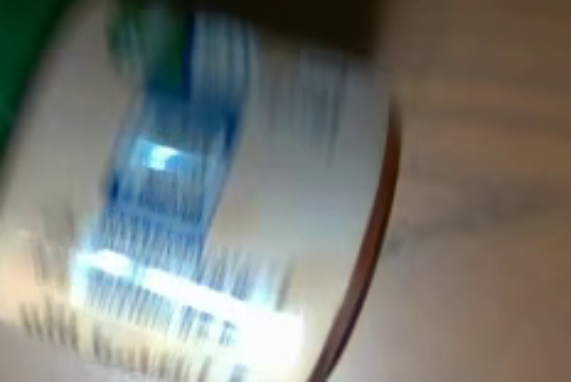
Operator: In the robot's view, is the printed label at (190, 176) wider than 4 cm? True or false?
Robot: true
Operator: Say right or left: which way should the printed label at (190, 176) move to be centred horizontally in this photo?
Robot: right
